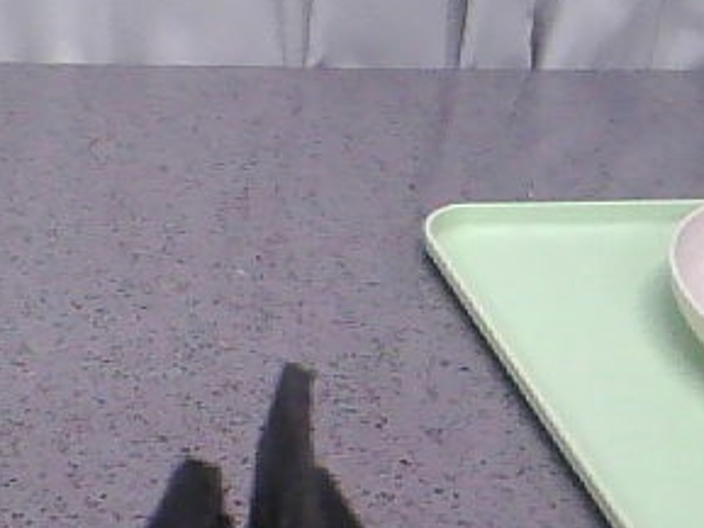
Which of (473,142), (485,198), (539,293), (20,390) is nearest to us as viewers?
(20,390)

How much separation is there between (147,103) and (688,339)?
344 mm

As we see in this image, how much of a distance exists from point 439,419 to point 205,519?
0.35 meters

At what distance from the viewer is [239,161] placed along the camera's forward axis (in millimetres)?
644

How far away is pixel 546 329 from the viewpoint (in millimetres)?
517

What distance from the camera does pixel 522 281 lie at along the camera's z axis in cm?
55.4

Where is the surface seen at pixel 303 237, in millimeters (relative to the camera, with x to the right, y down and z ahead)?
(-24, -13, 575)

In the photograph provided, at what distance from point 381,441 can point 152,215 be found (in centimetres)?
19.8

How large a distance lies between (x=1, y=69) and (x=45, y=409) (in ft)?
1.18

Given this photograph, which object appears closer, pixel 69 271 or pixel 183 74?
pixel 69 271

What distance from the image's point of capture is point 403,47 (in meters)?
0.81

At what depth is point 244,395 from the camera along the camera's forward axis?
452 mm

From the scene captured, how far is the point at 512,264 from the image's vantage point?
56.7 cm

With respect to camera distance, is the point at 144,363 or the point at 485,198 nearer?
the point at 144,363

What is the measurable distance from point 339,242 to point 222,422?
0.523ft

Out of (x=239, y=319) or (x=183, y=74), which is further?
(x=183, y=74)

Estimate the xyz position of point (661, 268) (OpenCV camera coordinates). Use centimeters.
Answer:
(14.6, 0.2, 58.0)

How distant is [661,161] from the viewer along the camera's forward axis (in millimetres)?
711

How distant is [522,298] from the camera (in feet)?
1.77

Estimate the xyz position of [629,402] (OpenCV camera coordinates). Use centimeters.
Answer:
(10.8, 5.4, 47.5)

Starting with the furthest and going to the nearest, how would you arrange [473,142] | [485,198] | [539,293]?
[473,142] > [485,198] > [539,293]

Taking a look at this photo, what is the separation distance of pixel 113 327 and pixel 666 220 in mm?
299

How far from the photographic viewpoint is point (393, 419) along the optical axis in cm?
45.1
